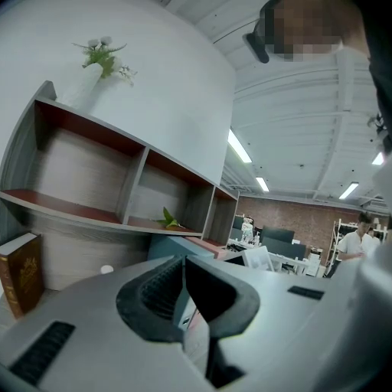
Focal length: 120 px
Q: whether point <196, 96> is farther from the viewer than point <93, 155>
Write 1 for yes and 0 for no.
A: 1
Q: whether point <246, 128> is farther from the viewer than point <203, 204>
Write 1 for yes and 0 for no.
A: 1
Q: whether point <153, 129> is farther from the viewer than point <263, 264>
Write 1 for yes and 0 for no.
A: 1
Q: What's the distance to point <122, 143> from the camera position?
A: 26.1 centimetres
